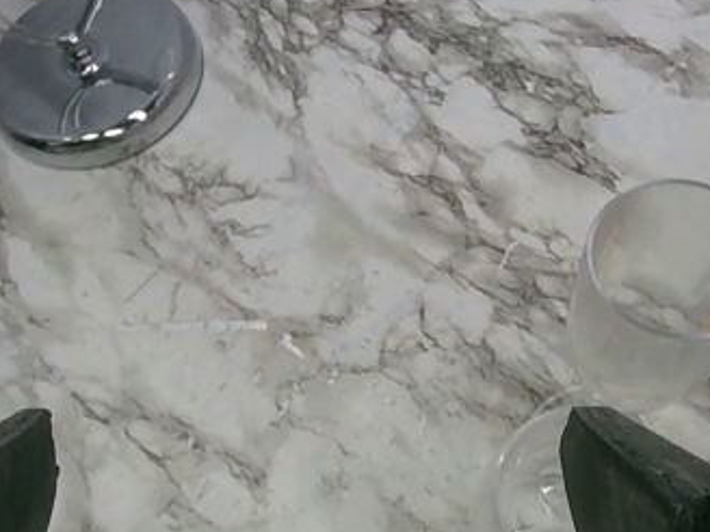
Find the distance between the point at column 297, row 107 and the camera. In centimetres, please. 55.4 centimetres
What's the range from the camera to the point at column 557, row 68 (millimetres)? 544 millimetres
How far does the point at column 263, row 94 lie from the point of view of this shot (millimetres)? 562 millimetres
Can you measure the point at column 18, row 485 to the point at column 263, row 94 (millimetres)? 457 millimetres
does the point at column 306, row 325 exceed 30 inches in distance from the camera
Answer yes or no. No
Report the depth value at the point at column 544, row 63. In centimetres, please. 54.7 centimetres
